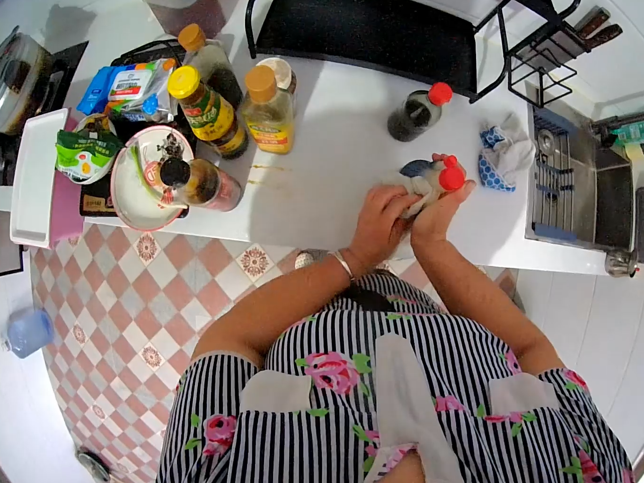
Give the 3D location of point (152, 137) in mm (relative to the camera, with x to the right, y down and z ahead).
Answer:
(-308, -179, 429)

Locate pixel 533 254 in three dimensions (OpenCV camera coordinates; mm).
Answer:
(526, 35, 589)

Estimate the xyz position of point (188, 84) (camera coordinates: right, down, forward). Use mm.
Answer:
(-152, -168, 260)

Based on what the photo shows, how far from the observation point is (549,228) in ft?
2.155

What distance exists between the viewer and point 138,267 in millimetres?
1349

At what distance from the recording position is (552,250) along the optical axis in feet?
1.970

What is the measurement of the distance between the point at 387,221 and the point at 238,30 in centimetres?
53.5

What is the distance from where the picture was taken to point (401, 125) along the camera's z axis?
0.466 meters

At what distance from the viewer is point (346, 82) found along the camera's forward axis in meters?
0.528

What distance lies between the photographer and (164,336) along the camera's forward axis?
52.46 inches

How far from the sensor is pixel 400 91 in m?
0.537

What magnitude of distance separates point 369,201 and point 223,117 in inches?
9.55

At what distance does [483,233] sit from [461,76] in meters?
0.370

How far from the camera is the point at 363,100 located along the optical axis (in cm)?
53.5

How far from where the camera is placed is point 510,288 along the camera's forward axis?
1510 mm
